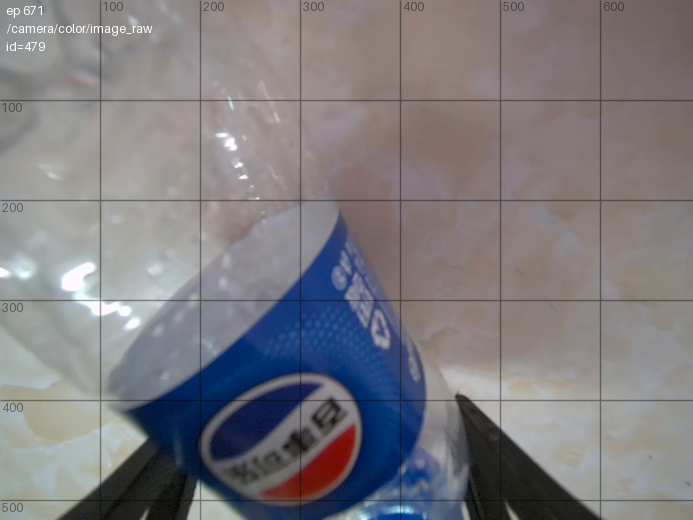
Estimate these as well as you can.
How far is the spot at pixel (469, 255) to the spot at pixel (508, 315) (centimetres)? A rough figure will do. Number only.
3
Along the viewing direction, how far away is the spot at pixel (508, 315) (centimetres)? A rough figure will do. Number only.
11
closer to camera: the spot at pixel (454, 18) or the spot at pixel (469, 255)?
spot at pixel (454, 18)
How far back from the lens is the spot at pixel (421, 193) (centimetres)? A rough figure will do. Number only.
10
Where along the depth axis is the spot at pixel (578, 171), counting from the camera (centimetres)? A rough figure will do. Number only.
10
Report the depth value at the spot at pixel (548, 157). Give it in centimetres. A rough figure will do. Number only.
9
